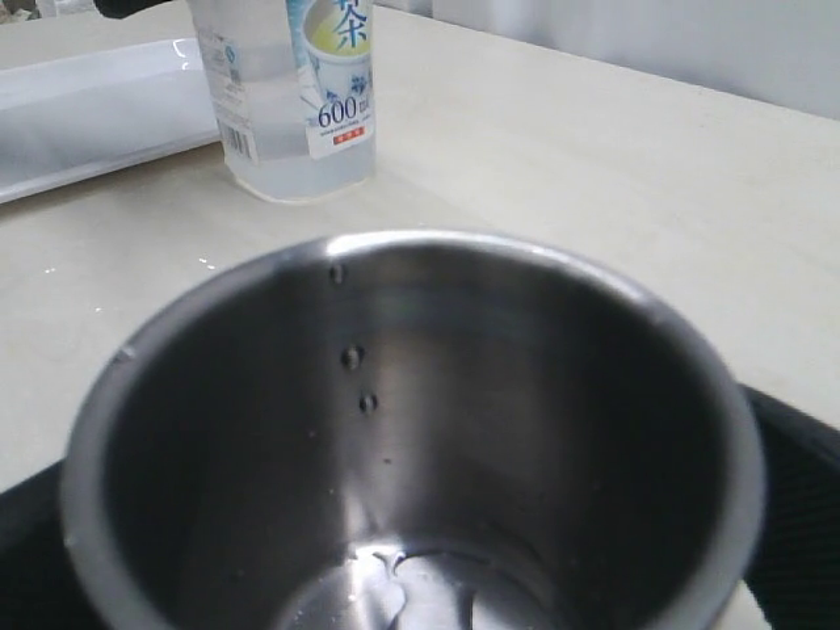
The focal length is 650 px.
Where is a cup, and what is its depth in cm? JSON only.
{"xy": [236, 393], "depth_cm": 9.6}
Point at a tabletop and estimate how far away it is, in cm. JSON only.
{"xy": [198, 263], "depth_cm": 24.6}
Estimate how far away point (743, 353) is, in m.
0.203
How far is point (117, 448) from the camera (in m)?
0.072
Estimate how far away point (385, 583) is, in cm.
13.0
